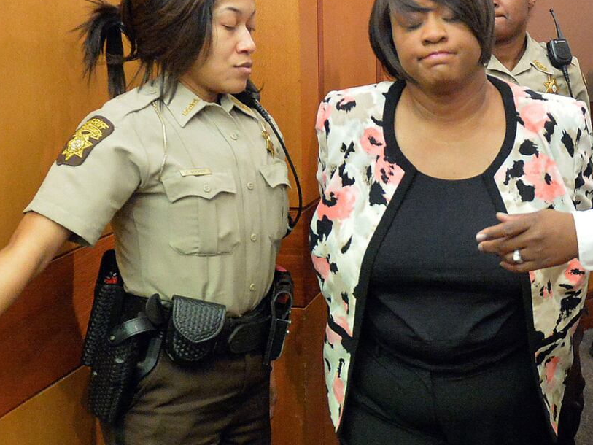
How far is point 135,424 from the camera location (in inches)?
60.5

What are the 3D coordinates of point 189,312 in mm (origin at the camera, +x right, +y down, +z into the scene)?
(-174, 147, 1473)

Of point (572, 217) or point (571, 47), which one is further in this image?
point (571, 47)

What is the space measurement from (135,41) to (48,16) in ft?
0.53

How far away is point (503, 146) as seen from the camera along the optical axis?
1529 millimetres

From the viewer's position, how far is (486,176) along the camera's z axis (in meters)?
1.51

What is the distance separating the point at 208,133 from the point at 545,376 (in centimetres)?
73

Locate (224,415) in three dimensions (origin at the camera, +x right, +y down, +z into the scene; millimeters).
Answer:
(-127, 340, 1581)

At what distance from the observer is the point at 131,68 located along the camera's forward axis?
1907 millimetres

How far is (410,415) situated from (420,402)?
0.12 feet

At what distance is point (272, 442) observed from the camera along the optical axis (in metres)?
2.13

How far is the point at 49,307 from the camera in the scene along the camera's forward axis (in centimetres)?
161

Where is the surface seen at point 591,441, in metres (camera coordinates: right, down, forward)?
(1.07, 0.79, 3.16)

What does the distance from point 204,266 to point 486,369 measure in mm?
513

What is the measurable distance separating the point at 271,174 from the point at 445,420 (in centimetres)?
53

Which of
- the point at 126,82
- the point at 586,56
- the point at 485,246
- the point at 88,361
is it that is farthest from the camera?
the point at 586,56

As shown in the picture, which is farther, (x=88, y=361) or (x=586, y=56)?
(x=586, y=56)

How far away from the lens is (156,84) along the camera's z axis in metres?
1.52

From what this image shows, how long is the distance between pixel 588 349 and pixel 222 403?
298cm

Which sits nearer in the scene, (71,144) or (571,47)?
(71,144)

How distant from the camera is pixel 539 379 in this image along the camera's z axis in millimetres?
1557

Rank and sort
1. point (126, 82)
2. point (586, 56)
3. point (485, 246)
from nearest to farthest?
point (485, 246) → point (126, 82) → point (586, 56)

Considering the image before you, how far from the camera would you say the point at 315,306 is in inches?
84.9
